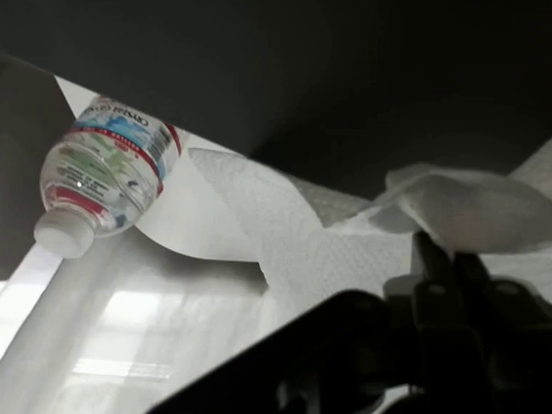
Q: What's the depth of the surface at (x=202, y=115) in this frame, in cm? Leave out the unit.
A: 20.9
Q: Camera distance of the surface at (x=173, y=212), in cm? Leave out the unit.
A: 55.5
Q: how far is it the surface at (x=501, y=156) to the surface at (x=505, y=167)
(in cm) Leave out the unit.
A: 0.6
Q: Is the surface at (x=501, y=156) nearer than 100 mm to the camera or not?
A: Nope.
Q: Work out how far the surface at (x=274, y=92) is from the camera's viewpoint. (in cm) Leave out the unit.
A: 19.4
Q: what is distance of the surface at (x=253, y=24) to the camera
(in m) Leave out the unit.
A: 0.176
